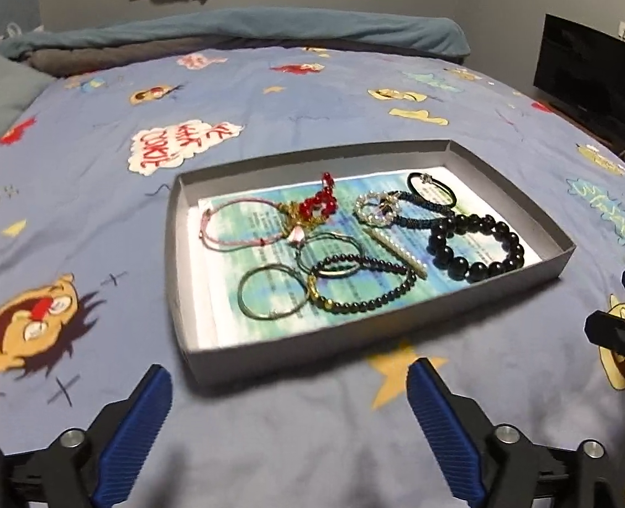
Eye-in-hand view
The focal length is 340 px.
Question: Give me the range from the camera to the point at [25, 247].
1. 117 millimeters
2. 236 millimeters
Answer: 2.

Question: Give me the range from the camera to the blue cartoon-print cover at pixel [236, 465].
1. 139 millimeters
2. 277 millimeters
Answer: 1.

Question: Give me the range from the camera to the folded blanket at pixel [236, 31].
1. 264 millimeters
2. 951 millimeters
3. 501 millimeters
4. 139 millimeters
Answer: 2.

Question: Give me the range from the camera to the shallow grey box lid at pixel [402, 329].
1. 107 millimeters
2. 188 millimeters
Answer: 2.

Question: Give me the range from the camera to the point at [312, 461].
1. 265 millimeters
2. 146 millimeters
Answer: 2.

